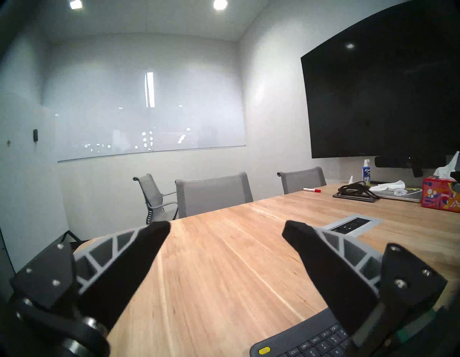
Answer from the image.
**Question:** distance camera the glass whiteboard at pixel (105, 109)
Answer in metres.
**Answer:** 2.160 m

